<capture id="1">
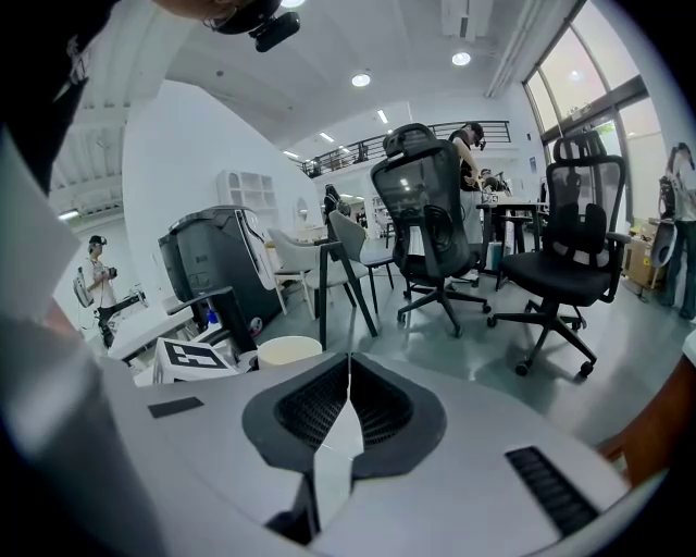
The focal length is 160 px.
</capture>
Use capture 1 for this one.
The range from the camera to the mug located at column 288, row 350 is 0.20 m.
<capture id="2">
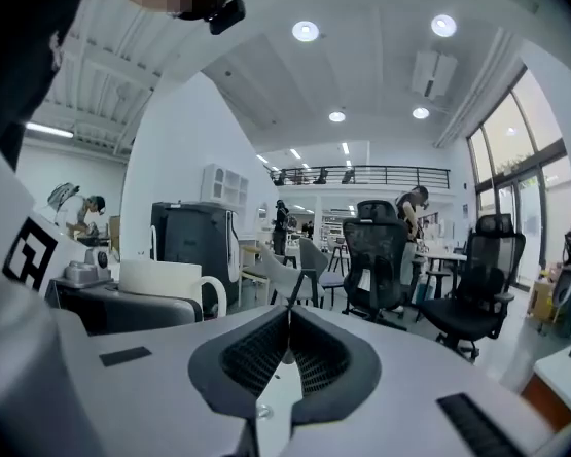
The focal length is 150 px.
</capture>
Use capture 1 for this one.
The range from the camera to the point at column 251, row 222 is 1.33 m.
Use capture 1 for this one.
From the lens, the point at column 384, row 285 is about 1.75 m away.
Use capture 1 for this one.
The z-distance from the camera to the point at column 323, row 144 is 5.44 m.
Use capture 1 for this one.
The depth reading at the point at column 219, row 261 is 1.00 m.
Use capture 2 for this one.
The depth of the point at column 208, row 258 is 1.28 m.
